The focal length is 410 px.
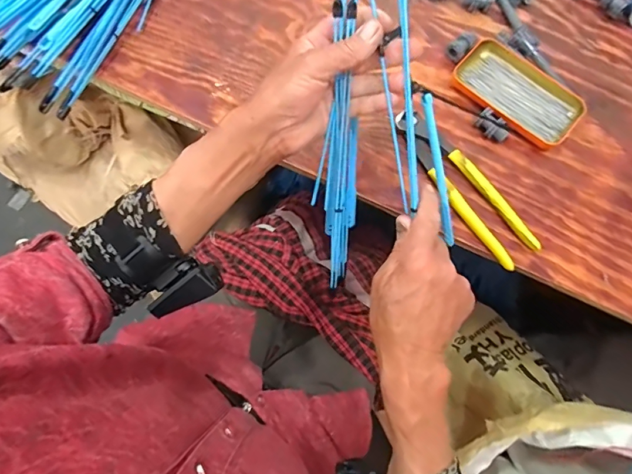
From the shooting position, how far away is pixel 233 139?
33.1 centimetres

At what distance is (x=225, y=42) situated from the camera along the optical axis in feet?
1.68

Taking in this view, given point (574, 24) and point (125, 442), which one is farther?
point (574, 24)

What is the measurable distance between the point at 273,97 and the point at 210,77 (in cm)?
22.1

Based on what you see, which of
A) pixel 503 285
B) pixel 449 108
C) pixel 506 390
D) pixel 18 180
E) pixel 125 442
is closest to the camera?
pixel 125 442

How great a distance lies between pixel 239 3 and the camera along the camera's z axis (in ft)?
1.74

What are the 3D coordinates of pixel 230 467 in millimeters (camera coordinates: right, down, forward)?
(-59, 159, 284)

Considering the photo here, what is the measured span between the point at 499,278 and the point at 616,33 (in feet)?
1.76

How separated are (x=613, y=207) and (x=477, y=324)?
0.48m

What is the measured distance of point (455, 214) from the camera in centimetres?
44.9

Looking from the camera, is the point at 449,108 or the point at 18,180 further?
the point at 18,180

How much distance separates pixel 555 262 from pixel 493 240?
0.222 feet

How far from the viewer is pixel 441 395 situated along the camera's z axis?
1.070ft

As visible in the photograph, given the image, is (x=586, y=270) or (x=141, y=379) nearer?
(x=141, y=379)

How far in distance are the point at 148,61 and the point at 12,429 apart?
17.15 inches

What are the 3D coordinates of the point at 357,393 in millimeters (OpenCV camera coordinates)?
(59, 224, 591)

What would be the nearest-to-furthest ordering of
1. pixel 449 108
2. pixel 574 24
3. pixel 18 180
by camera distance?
pixel 449 108
pixel 574 24
pixel 18 180

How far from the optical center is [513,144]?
1.569ft

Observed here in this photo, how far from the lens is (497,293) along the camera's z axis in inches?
37.33

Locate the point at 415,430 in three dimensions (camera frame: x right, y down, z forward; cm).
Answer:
(7.7, 15.1, 32.1)

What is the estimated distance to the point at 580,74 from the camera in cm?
50.5

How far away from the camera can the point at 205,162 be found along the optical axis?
33.9 cm

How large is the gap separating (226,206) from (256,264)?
0.855 ft
